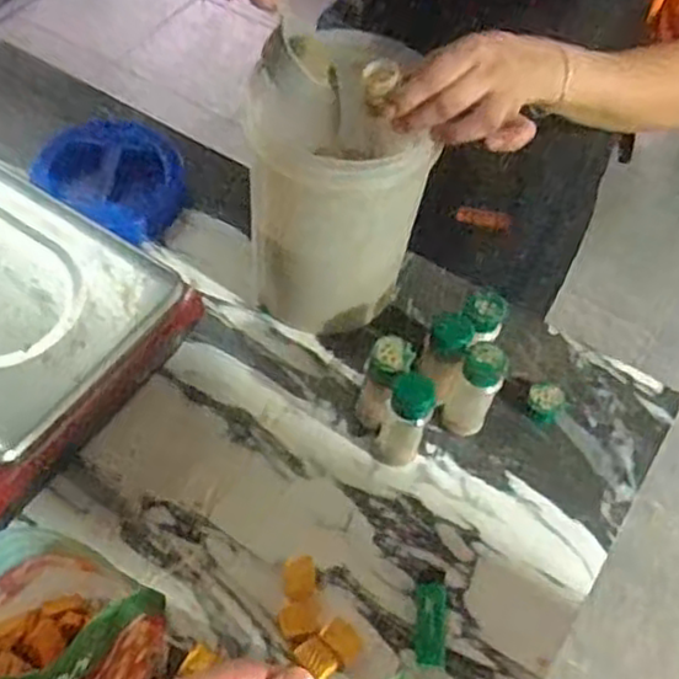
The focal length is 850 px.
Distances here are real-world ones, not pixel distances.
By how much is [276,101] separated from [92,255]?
0.681 ft

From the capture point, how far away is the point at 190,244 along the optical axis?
929 millimetres

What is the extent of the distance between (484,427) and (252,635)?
0.294m

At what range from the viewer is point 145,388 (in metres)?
0.773

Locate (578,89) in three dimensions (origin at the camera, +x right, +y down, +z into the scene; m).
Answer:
(0.202, -0.211, 0.756)

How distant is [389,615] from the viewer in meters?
0.690

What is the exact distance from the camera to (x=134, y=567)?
69.0 cm

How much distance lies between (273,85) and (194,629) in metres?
0.444

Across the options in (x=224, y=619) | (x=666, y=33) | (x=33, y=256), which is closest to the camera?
(x=224, y=619)

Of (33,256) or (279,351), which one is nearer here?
(33,256)

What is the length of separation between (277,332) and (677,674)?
1.174m

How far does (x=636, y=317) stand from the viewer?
2363mm

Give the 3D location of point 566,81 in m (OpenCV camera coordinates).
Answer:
(0.189, -0.215, 0.745)

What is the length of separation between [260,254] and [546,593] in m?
0.396

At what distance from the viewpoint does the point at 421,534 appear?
73.8cm

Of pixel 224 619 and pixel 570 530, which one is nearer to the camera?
pixel 224 619

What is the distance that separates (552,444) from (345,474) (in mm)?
196

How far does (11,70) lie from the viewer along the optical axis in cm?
111.4

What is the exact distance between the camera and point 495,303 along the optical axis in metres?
0.771

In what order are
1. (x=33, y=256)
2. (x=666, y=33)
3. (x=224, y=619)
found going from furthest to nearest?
1. (x=666, y=33)
2. (x=33, y=256)
3. (x=224, y=619)

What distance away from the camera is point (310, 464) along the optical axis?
0.762 metres

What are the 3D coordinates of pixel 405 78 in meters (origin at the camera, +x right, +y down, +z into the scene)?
(0.049, -0.199, 0.673)

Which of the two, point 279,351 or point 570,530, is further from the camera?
point 279,351
